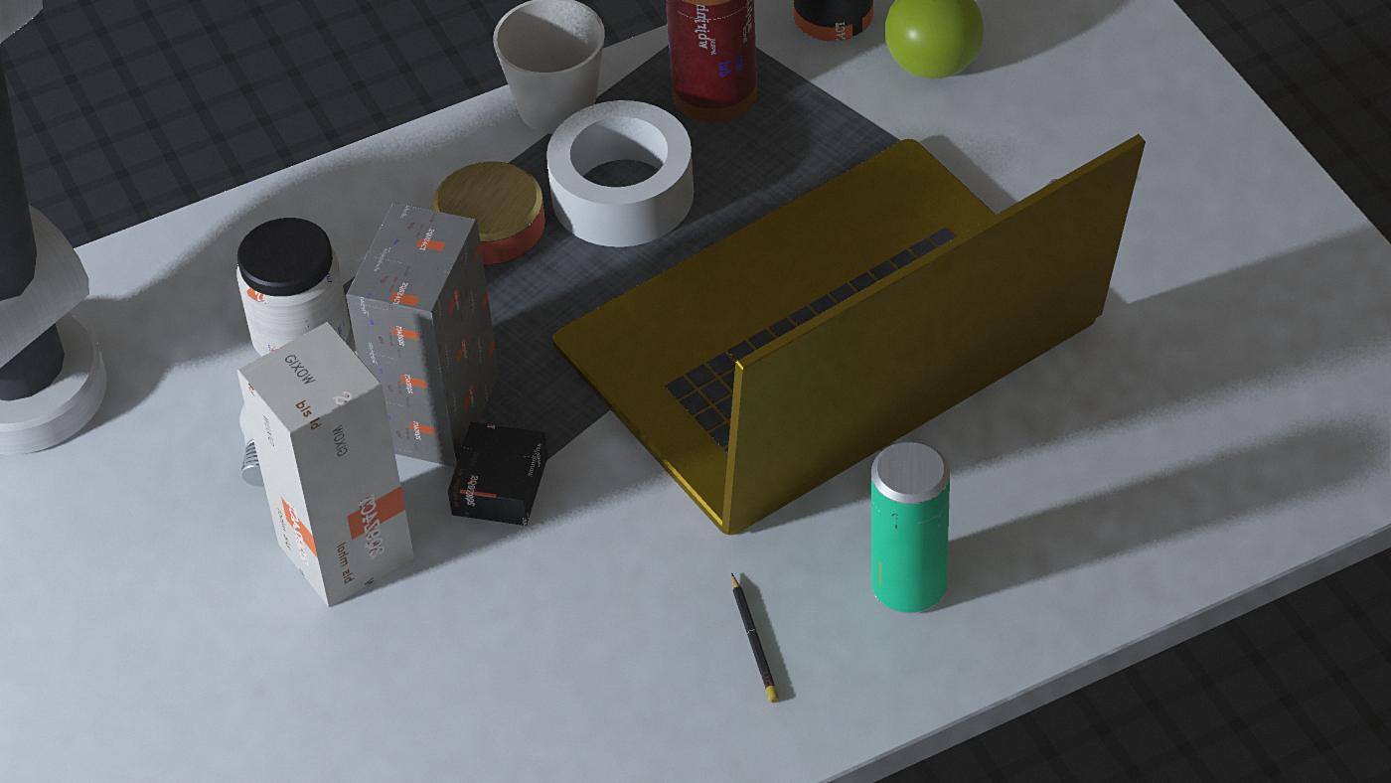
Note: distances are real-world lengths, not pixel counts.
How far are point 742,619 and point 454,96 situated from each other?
4.654ft

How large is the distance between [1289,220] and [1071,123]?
7.64 inches

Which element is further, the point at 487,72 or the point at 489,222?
the point at 487,72

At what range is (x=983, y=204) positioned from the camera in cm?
245.4

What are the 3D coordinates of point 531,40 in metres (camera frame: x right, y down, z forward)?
(-0.132, -0.282, 2.545)

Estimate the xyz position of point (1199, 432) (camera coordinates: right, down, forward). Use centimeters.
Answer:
(36.8, 3.0, 231.5)

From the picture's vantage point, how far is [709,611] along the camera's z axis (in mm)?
2232

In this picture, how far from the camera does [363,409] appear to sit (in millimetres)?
2128

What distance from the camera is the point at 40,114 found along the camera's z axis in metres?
3.53

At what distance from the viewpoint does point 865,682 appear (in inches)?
86.11

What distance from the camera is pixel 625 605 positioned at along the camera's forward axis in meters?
2.24

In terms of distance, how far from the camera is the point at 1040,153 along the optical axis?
98.54 inches

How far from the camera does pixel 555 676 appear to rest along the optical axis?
7.224ft

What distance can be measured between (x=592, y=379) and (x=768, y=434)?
0.22 meters

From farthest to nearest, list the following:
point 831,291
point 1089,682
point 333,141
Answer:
point 333,141 > point 831,291 > point 1089,682

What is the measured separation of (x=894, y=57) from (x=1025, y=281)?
1.155 feet

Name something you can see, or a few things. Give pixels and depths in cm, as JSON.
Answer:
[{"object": "can", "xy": [496, 207], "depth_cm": 244.3}]
